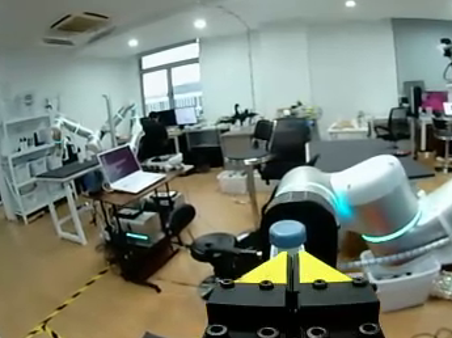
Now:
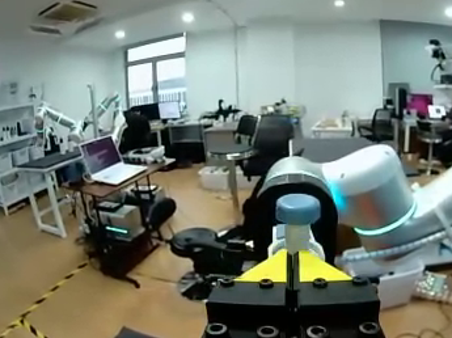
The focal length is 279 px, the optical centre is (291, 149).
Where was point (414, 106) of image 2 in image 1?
[430, 104]
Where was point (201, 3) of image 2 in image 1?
[212, 9]
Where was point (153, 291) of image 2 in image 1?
[174, 295]
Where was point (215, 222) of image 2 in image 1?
[235, 226]
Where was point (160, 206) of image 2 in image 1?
[179, 212]
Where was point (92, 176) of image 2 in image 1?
[111, 185]
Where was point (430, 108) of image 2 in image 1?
[445, 105]
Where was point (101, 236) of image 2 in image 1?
[121, 242]
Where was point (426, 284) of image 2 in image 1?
[443, 284]
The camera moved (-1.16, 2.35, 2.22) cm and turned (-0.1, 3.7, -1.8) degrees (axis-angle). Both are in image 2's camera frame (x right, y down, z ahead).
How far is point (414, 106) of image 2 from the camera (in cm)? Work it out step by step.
In image 1: (430, 104)
Lens distortion: too large to triangulate
Estimated depth ≈ 460.0 cm
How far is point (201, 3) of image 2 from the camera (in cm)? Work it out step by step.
In image 1: (212, 9)
Lens distortion: too large to triangulate
Estimated depth ≈ 327.3 cm
